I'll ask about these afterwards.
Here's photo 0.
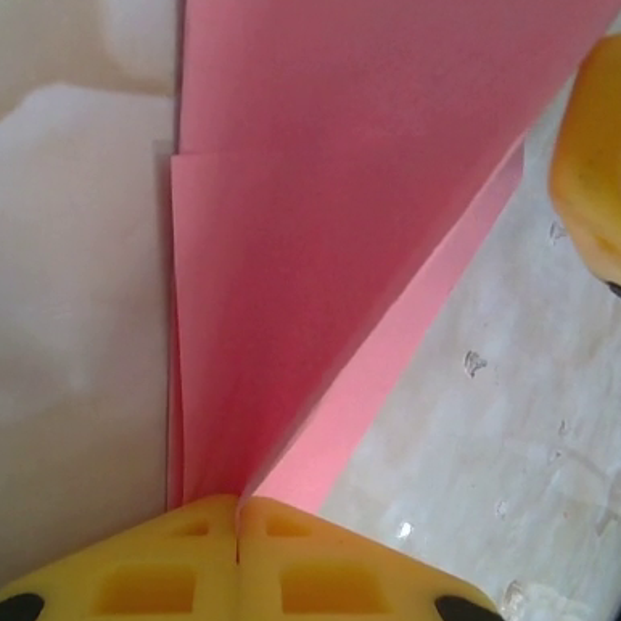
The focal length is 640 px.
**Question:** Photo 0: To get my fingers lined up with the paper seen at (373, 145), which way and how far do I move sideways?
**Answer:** Right 0.018 meters

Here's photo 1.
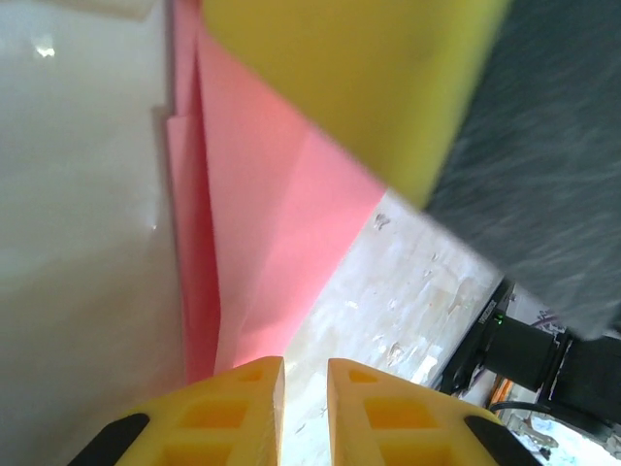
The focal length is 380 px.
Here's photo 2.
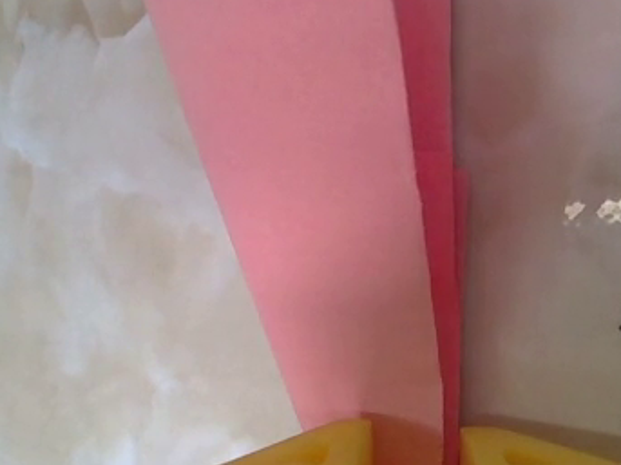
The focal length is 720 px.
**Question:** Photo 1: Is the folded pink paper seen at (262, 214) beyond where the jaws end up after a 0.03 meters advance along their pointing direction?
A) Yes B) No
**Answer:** B)

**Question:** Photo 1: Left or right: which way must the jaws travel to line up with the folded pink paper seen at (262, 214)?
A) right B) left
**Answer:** B)

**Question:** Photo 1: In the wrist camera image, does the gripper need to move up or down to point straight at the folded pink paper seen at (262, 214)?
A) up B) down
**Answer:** A)

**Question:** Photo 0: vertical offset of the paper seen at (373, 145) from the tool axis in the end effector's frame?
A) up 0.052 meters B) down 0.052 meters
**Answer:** A)

